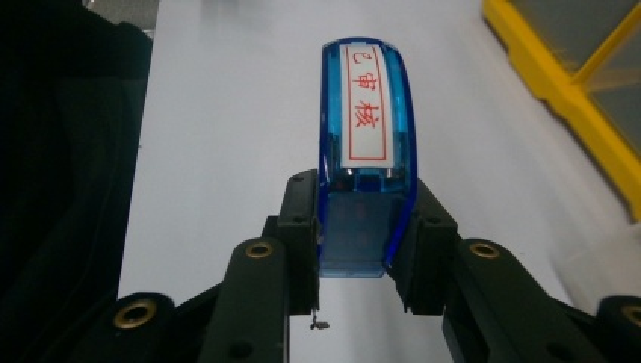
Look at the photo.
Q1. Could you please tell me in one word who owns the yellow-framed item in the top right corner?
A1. Unknown

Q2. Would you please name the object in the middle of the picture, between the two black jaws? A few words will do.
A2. A blue translucent stamp

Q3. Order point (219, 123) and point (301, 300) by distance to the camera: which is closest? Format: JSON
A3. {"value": "point (301, 300)"}

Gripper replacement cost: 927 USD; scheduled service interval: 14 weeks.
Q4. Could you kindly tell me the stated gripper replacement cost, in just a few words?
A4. 927 USD

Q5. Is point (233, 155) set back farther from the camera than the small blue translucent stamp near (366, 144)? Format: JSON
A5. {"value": true}

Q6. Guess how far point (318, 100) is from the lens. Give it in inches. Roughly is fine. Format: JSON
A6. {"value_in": 11}

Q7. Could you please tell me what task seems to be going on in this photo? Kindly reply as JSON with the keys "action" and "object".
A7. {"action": "gripping and holding above a white surface", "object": "blue translucent stamp"}

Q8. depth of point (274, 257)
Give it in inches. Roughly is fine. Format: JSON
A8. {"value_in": 3}

